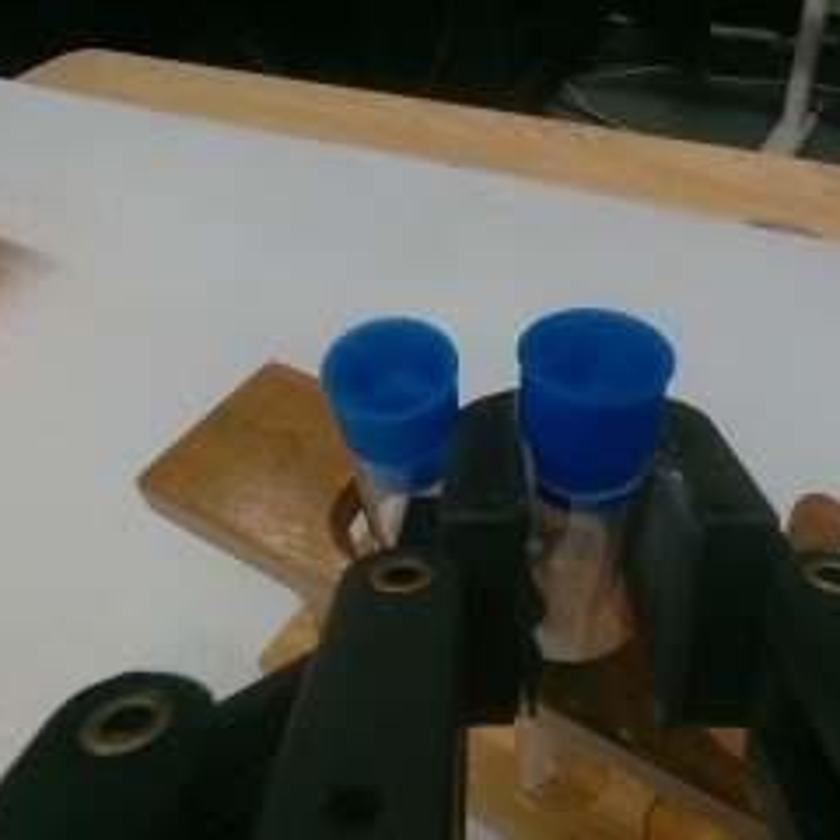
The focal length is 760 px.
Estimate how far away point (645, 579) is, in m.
0.083
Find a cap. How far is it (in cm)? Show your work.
Pixel: (390, 369)
Endpoints: (390, 320), (390, 491)
Size in pixels = 491 - 320 = 171 px
Actual size ≈ 1.8 cm
Depth = focal length × actual size / size in pixels = 760 × 1.8 / 171 = 8.0 cm
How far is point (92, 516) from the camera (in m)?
0.236
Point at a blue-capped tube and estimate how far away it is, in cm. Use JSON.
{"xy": [596, 355], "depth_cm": 7.0}
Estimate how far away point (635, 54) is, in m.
1.908
